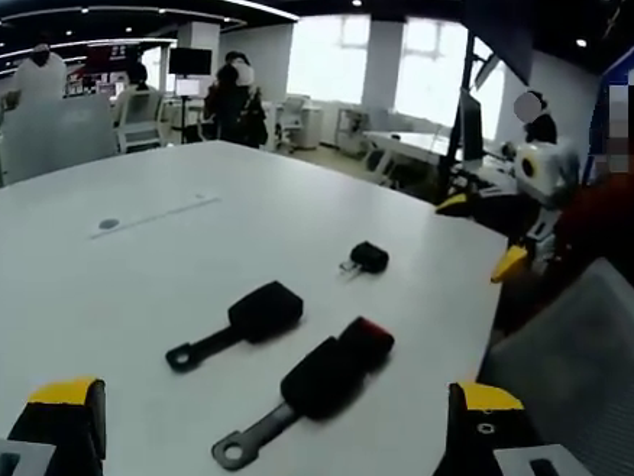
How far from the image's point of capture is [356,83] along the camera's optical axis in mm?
4457

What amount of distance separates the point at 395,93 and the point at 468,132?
3845mm

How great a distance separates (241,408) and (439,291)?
1.079ft

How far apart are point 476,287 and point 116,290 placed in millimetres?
538

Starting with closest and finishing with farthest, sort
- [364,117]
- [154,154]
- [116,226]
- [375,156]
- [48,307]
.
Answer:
[48,307], [116,226], [154,154], [375,156], [364,117]

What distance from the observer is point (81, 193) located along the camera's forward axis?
1.857 feet

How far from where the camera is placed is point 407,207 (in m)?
0.74

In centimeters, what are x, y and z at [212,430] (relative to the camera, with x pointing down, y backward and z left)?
(16.0, -20.6, 8.1)

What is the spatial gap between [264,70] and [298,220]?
19.083 ft

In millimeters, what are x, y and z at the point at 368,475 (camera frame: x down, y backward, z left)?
(190, -192, -49)

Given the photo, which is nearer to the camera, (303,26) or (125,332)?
(125,332)

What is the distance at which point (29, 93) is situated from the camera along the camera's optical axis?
3.711 feet

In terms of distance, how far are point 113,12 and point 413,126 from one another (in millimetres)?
5593

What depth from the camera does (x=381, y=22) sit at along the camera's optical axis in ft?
12.69

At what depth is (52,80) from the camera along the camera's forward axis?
126.7 centimetres

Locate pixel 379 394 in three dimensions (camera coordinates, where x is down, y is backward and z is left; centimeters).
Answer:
(15.1, -26.9, -6.6)

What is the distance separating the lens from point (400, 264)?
492mm

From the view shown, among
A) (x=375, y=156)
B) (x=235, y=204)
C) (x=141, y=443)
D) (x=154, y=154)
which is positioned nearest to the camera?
(x=141, y=443)

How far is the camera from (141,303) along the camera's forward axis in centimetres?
31.8

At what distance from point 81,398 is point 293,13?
6.05 metres

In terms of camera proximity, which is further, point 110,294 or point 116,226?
point 116,226

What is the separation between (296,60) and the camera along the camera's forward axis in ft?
16.10

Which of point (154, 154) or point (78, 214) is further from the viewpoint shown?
point (154, 154)
